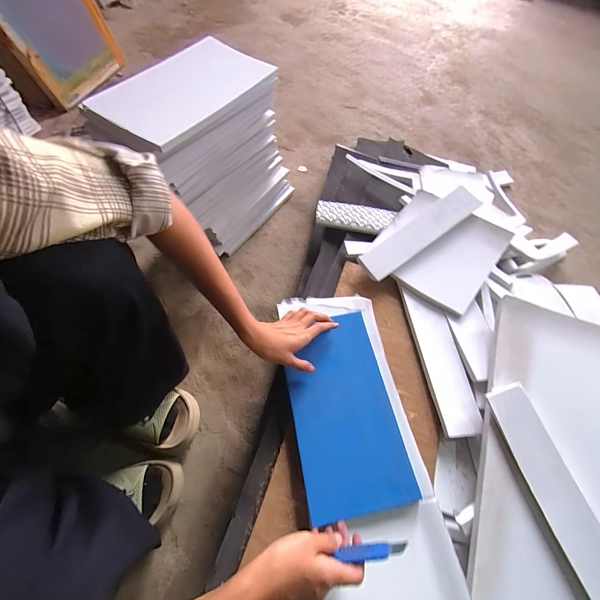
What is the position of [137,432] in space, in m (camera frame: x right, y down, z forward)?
(-0.267, 0.217, 0.460)

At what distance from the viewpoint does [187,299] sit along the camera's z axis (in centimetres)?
63.5

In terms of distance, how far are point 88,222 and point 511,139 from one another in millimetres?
1316

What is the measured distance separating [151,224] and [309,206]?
58.8 cm

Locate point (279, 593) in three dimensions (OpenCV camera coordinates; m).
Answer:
(-0.019, 0.276, 0.263)

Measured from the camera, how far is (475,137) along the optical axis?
997 mm

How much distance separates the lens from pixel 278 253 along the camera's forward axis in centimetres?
72.1

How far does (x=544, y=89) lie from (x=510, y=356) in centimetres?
133.0

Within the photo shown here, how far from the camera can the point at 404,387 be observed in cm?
47.6

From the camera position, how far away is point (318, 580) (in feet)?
0.898

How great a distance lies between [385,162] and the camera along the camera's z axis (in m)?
0.774

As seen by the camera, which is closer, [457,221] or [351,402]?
[351,402]

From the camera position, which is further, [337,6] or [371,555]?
[337,6]

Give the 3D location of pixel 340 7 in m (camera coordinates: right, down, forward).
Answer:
(0.230, -1.670, 1.600)

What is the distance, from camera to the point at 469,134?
1.012 m

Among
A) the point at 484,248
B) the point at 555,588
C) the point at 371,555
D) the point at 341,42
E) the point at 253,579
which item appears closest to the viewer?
the point at 253,579

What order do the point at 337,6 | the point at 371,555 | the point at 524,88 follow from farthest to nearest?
1. the point at 337,6
2. the point at 524,88
3. the point at 371,555

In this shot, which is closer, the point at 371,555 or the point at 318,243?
the point at 371,555

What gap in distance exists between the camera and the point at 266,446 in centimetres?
43.4

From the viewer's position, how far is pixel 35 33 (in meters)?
0.885

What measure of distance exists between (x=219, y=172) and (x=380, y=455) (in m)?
0.562

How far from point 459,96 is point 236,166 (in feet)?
3.569

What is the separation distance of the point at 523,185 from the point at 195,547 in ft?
4.009
